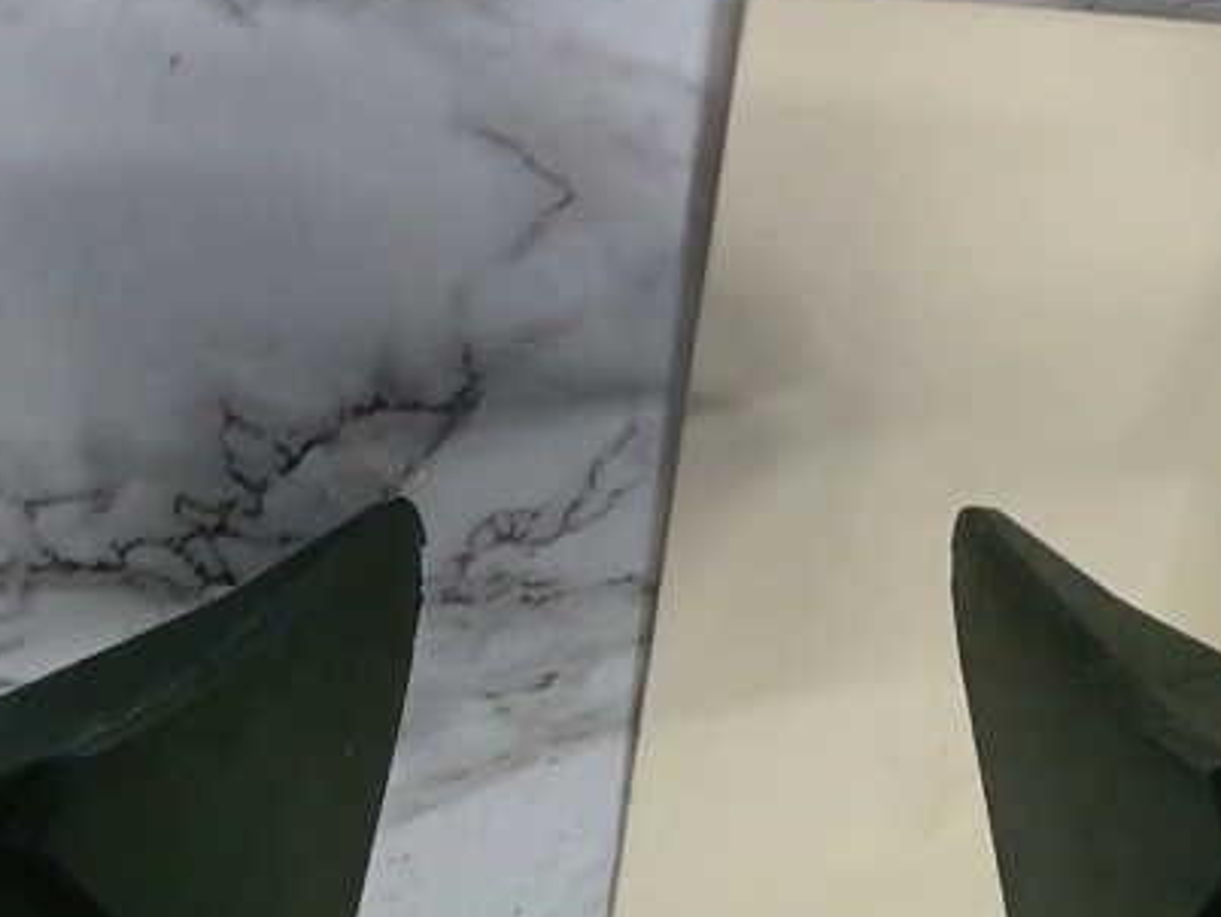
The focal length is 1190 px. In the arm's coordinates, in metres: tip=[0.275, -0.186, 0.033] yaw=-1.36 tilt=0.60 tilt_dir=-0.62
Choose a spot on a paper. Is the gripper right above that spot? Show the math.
Paper: pixel (1110, 277)
Spot straight below the gripper: (620, 453)
Gap right in the image ≈ 0.083 m
Gap up in the image ≈ 0.012 m
Image right, in the arm's axes = (cos(yaw), sin(yaw)) = (cos(-1.36), sin(-1.36)) = (0.209, -0.978)
Image up, in the arm's axes = (-sin(yaw), cos(yaw)) = (0.978, 0.209)
Move = gap right × image right + gap up × image up = 0.083 × (0.209, -0.978) + 0.012 × (0.978, 0.209) = (0.029, -0.079) m
Goal = tip + move = (0.275, -0.186) + (0.029, -0.079) = (0.304, -0.265) m
Length of the move = √(0.029² + (-0.079)²) = 0.084 m
Lined up (within 0.02 m)? 0.084 ≥ 0.02, so no
